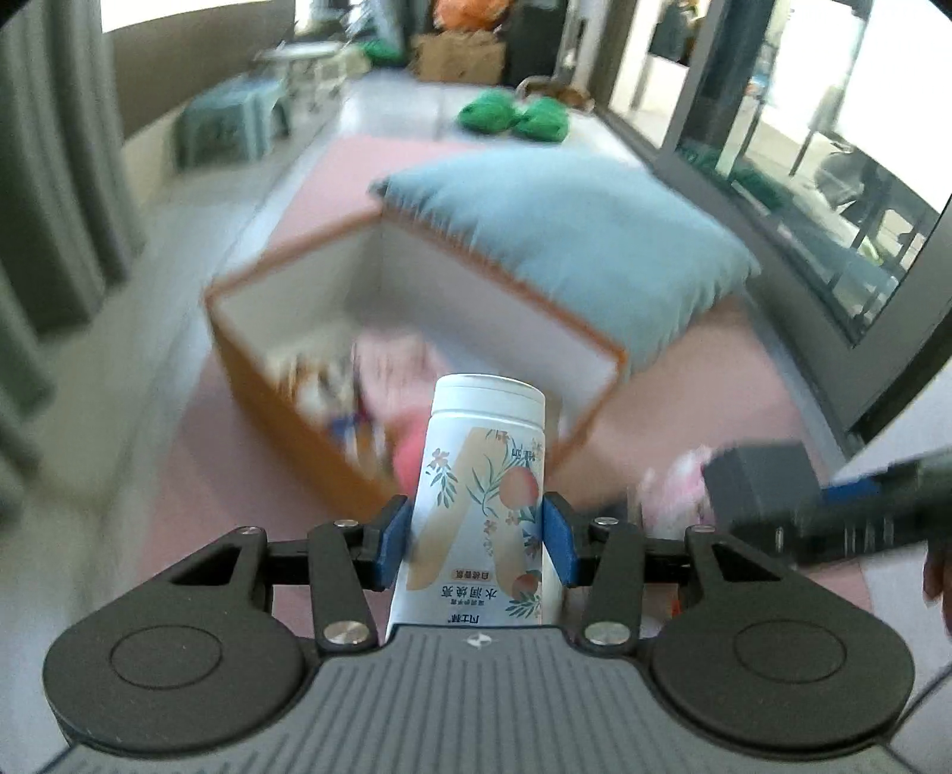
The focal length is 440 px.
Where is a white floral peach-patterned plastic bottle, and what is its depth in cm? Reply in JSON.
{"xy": [470, 568], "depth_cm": 11.6}
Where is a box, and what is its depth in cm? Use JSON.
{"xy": [378, 270], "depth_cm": 43.2}
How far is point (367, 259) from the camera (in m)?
0.413
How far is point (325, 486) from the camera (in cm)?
30.7
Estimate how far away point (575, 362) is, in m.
0.350
